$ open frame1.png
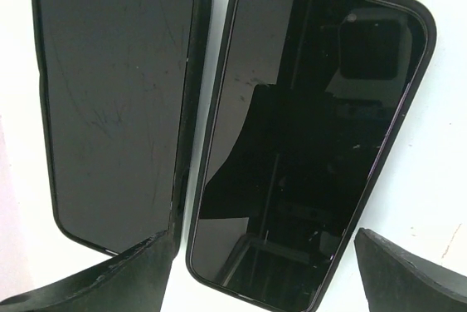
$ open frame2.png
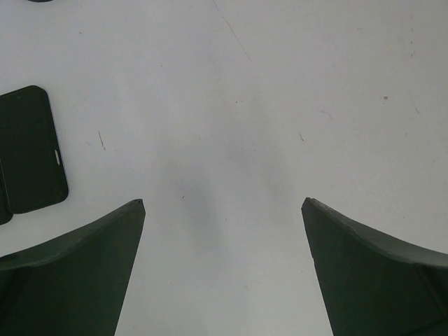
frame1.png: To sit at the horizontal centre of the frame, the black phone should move left.
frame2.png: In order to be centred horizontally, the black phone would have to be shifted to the right.
